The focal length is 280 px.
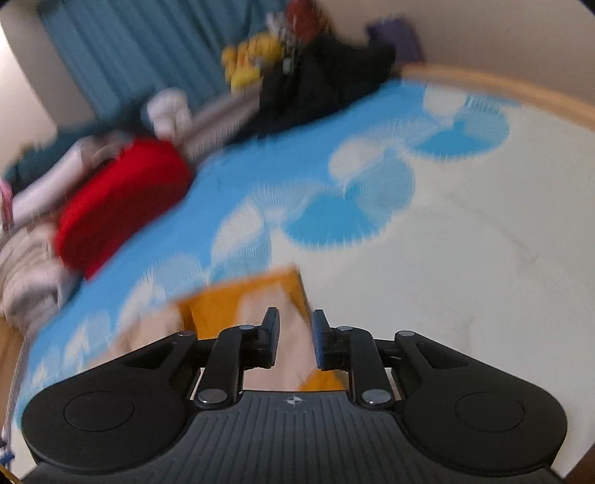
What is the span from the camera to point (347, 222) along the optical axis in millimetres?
424

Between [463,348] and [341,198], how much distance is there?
32.4 centimetres

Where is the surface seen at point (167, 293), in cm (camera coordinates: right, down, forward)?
(-26.3, 9.0, 52.6)

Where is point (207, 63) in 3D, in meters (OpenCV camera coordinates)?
(-0.603, -1.274, 1.521)

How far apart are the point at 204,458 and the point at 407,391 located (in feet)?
0.187

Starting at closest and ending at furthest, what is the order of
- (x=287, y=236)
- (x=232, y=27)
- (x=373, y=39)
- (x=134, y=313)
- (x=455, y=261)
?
1. (x=455, y=261)
2. (x=287, y=236)
3. (x=134, y=313)
4. (x=373, y=39)
5. (x=232, y=27)

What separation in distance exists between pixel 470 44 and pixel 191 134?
1295mm

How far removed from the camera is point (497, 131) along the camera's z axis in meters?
0.396

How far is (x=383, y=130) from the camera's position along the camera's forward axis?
58.0 cm

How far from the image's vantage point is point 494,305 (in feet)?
0.751

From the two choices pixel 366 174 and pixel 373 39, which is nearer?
pixel 366 174

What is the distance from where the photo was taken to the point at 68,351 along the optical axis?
0.578m

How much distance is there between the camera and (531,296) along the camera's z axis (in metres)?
0.209

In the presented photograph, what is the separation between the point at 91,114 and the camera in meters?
1.339

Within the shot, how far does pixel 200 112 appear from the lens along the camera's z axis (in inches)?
50.32

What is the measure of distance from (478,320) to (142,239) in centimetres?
91.0

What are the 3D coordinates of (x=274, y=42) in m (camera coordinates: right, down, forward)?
(-0.105, -1.037, 1.105)

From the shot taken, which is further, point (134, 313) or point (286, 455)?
point (134, 313)

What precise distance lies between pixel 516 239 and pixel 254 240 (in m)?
0.424

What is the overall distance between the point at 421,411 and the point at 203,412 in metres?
0.047

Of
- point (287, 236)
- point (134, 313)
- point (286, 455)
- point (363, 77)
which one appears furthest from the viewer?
point (363, 77)

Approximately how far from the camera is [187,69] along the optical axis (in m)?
1.497

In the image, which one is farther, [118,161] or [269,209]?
[118,161]
